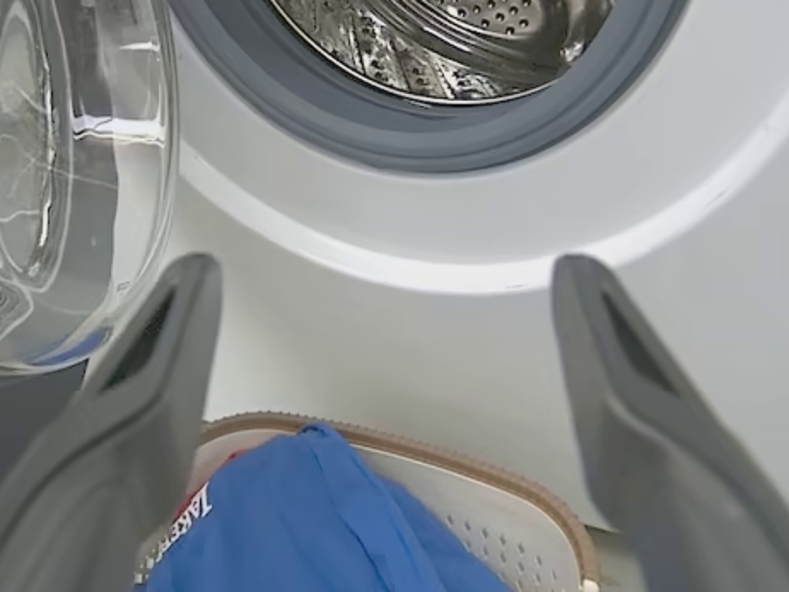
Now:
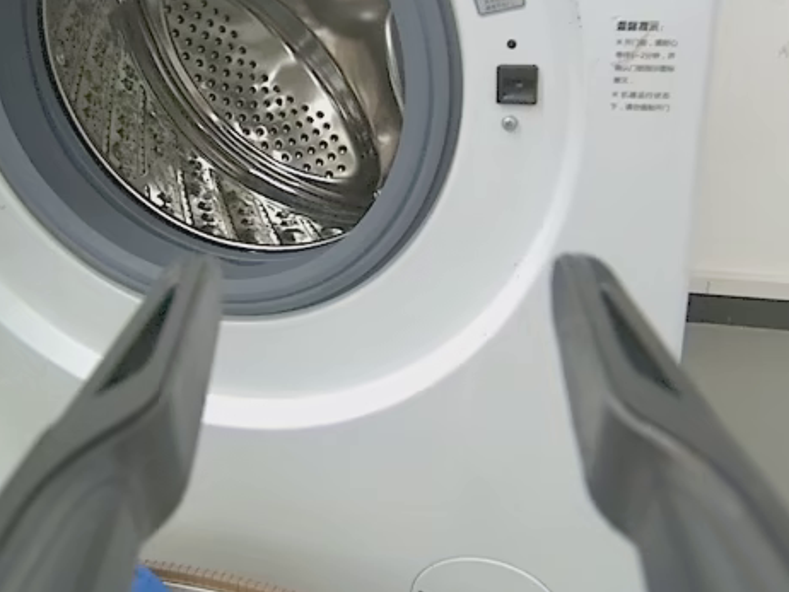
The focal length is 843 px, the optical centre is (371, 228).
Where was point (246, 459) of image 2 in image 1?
[430, 326]
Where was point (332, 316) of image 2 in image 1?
[533, 173]
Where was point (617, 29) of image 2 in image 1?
out of view
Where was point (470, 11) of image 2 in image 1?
out of view
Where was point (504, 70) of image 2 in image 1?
out of view
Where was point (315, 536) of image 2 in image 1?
[503, 408]
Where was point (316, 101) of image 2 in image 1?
out of view
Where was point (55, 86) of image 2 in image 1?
out of view
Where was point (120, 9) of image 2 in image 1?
out of view
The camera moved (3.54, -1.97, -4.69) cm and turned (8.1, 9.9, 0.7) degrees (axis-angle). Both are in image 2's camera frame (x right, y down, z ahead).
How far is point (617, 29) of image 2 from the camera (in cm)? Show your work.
Match in image 1: out of view, so can't triangulate
Depth: about 41.4 cm
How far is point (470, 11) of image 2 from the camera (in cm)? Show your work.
Match in image 1: out of view, so can't triangulate
Depth: about 45.2 cm
